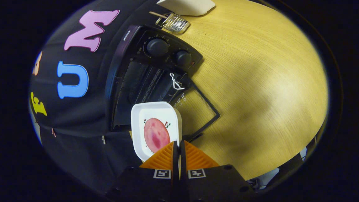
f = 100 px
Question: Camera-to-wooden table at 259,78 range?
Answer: 16.7 cm.

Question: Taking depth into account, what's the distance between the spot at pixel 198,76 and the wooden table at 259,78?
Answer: 16.8 cm.

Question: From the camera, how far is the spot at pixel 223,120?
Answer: 23.0 cm.

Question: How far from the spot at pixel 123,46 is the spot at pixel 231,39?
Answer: 26.3 cm.

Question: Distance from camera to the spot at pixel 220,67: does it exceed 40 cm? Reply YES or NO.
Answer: NO.

